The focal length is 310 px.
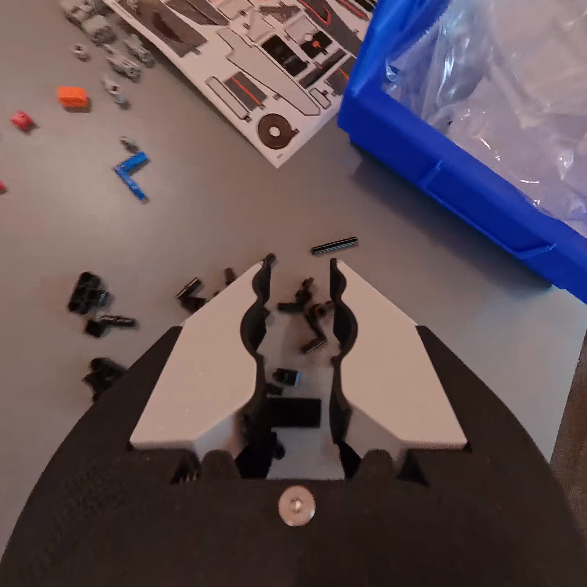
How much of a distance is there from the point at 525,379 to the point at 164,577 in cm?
23.6

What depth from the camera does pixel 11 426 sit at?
0.16 m

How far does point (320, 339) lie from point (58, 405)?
14.4 cm

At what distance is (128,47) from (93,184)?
9.6cm

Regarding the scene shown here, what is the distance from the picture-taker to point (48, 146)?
186 millimetres

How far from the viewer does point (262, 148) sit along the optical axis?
20.3cm

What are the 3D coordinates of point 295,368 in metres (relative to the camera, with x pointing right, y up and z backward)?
(0.002, -0.045, -0.184)

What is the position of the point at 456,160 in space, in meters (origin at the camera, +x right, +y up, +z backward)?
(0.088, 0.071, -0.162)

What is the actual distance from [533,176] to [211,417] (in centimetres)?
19.1

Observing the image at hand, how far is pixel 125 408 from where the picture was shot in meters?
0.07

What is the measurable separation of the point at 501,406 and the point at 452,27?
0.652 ft

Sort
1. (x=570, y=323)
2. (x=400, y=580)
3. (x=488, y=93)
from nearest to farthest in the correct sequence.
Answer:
(x=400, y=580), (x=488, y=93), (x=570, y=323)

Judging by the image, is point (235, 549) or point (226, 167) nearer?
point (235, 549)

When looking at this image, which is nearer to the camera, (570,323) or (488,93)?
(488,93)

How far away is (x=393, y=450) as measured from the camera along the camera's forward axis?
0.207 feet

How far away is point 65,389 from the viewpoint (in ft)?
0.55

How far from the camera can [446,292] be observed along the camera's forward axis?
8.07 inches

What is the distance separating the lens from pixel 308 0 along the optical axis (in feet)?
0.75

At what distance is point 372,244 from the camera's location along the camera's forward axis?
0.670ft

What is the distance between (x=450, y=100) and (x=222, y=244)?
159 mm

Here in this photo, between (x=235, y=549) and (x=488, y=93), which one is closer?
(x=235, y=549)

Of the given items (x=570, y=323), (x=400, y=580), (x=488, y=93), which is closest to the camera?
(x=400, y=580)

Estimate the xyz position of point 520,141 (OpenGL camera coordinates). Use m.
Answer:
(0.119, 0.080, -0.158)
